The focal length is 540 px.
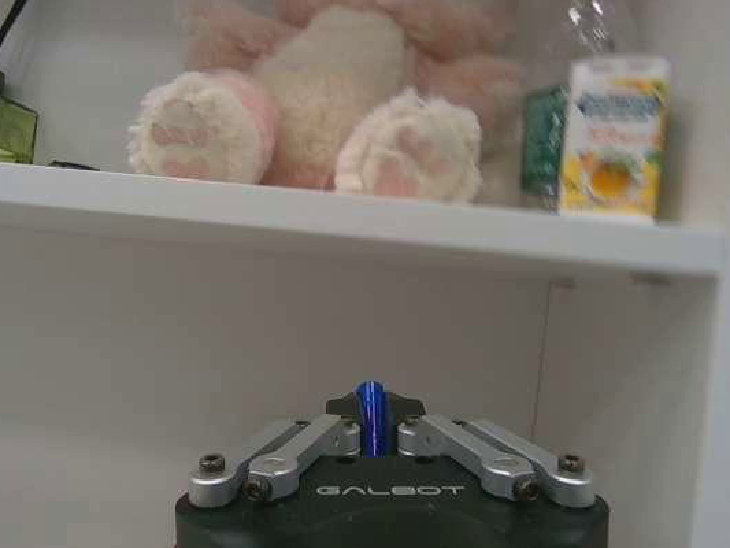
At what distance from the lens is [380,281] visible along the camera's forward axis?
451mm

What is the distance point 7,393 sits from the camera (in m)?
0.469

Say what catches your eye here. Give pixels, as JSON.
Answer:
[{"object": "blue pen", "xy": [373, 418]}]

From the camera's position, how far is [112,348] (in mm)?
464

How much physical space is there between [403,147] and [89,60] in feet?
1.174

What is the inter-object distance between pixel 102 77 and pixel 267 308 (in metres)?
0.249

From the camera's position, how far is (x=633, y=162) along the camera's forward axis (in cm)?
24.0

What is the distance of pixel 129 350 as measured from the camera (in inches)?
18.22

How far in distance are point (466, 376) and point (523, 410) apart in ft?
0.180

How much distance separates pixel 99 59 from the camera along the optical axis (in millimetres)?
459

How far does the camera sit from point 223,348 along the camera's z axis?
0.459 metres

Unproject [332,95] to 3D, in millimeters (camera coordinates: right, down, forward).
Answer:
(-20, -106, 321)

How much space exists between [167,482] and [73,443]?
0.306 feet

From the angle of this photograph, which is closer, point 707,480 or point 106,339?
point 707,480

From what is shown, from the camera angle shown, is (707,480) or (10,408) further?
(10,408)

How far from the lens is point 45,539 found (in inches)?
18.20

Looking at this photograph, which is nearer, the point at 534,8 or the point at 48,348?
the point at 534,8

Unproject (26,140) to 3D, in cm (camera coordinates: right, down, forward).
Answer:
(-29.0, -11.5, 44.8)
